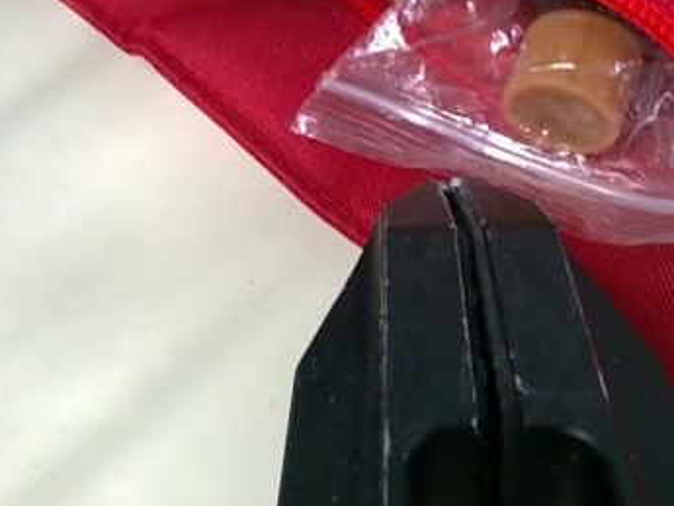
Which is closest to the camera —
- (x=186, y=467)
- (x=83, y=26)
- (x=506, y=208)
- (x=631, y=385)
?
(x=631, y=385)

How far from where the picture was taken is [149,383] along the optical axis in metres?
0.119

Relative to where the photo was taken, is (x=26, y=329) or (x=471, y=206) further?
(x=26, y=329)

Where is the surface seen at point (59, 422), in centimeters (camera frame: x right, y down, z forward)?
(-4.2, 2.6, 12.0)

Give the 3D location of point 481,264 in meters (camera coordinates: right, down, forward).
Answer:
(0.014, 0.001, 0.071)

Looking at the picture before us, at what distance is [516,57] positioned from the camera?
0.103m

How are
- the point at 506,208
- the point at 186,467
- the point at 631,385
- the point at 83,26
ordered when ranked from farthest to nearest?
the point at 83,26
the point at 186,467
the point at 506,208
the point at 631,385

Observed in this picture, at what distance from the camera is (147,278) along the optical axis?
126 mm

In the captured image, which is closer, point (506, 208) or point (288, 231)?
point (506, 208)

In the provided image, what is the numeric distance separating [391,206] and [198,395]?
0.051 meters

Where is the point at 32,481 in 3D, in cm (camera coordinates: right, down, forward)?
(-4.5, 3.4, 11.8)

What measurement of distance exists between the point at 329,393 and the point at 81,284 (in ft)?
0.255

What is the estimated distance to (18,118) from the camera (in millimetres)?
147

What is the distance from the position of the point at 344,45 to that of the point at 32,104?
0.213 ft

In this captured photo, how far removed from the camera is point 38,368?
12.5 cm

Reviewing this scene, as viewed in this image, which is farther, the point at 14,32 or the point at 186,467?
the point at 14,32

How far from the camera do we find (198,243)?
12.6 cm

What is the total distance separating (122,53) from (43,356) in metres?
0.060

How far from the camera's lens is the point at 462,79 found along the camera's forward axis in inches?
4.22

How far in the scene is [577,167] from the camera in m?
0.100

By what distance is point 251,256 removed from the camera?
0.122 m

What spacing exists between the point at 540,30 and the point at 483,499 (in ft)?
0.215
